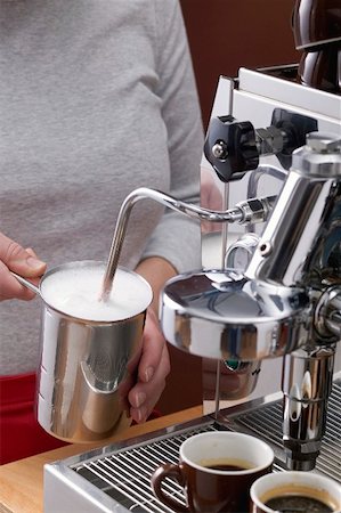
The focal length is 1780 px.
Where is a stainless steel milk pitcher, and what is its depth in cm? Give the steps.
Location: (84, 366)
Endpoints: (75, 441), (98, 263)
Apparent size = √((98 − 75)² + (441 − 263)²) = 179 px
True size ≈ 14.4 cm
Depth = focal length × true size ÷ apparent size = 1780 × 14.4 ÷ 179 = 143.2 cm
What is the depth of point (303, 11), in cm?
138.2
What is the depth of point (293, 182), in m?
1.223
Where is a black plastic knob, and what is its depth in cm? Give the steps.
Location: (230, 147)
Endpoints: (225, 116), (237, 179)
Apparent size = √((237 − 225)² + (179 − 116)²) = 64 px
True size ≈ 4.8 cm
Depth = focal length × true size ÷ apparent size = 1780 × 4.8 ÷ 64 = 133.5 cm
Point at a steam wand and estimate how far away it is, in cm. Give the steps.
Location: (192, 210)
Endpoints: (112, 242), (274, 196)
Apparent size = √((274 − 112)² + (242 − 196)²) = 168 px
True size ≈ 12.6 cm
Depth = focal length × true size ÷ apparent size = 1780 × 12.6 ÷ 168 = 133.5 cm
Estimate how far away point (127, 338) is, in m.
1.420
